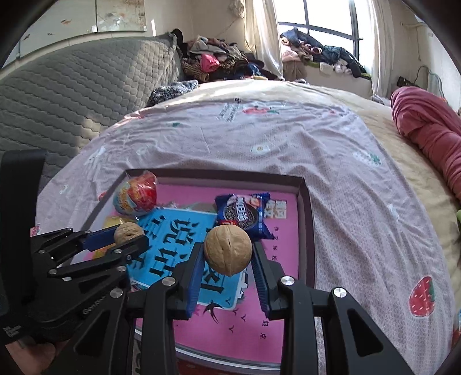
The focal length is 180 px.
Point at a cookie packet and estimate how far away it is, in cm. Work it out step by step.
Location: (245, 215)
Opposite edges: (216, 218), (264, 216)
Size in the image = sqrt((264 - 216)^2 + (218 - 216)^2) = 48 px
Real size ≈ 5.3 cm
Distance from the camera = focal length * real size / size in the image = 180 * 5.3 / 48 = 19.9 cm
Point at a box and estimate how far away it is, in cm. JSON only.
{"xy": [305, 219], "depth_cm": 19.2}
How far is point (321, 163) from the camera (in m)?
0.272
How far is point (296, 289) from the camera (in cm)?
6.6
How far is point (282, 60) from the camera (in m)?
1.606
